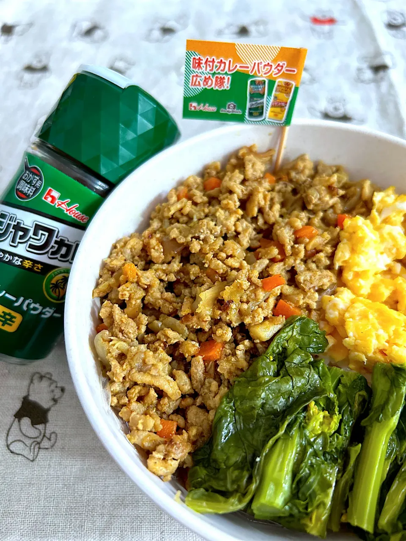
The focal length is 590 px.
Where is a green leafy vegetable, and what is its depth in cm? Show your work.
Pixel: (257, 417)
Edge pixels: (198, 509), (315, 323)
Size in the image = √((315 − 198)² + (509 − 323)²) = 220 px
True size ≈ 6.7 cm
Distance = focal length × true size ÷ size in the image = 590 × 6.7 ÷ 220 = 18.0 cm
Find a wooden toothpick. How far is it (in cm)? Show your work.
Pixel: (281, 148)
Edge pixels: (275, 172), (285, 126)
Size in the image = √((285 − 275)² + (172 − 126)²) = 47 px
True size ≈ 1.8 cm
Distance = focal length × true size ÷ size in the image = 590 × 1.8 ÷ 47 = 22.6 cm
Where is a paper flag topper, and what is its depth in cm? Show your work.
Pixel: (241, 81)
Edge pixels: (185, 80), (299, 84)
Size in the image = √((299 − 185)² + (84 − 80)²) = 114 px
True size ≈ 4.0 cm
Distance = focal length × true size ÷ size in the image = 590 × 4.0 ÷ 114 = 20.7 cm
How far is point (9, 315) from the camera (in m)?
0.198
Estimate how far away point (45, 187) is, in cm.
19.6
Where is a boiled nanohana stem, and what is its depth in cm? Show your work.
Pixel: (276, 478)
Edge pixels: (263, 518), (297, 427)
Size in the image = √((297 − 263)² + (518 − 427)²) = 97 px
True size ≈ 2.8 cm
Distance = focal length × true size ÷ size in the image = 590 × 2.8 ÷ 97 = 17.0 cm
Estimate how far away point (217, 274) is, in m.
0.199
